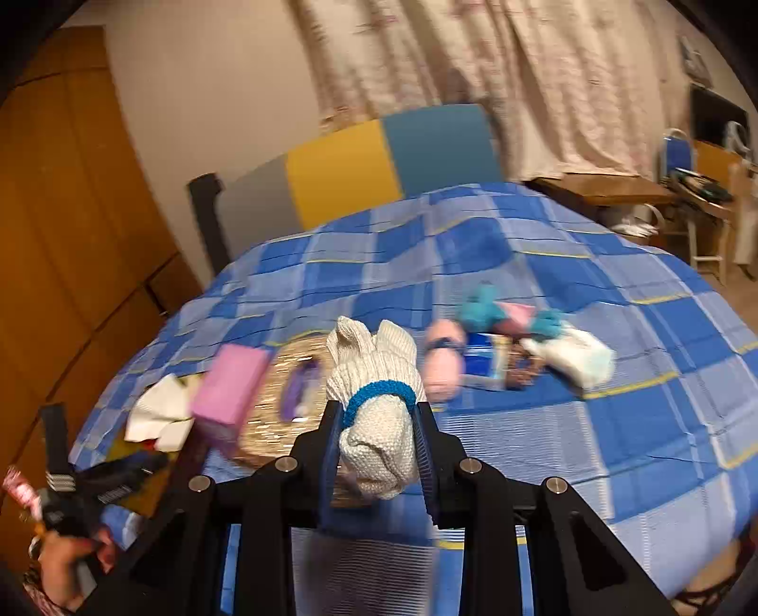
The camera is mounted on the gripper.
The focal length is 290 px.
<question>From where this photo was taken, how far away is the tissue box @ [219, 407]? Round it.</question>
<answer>10 in.</answer>
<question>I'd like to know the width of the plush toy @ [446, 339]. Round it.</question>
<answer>Probably around 2 in.</answer>
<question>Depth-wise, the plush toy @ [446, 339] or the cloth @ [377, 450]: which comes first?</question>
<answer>The cloth is in front.</answer>
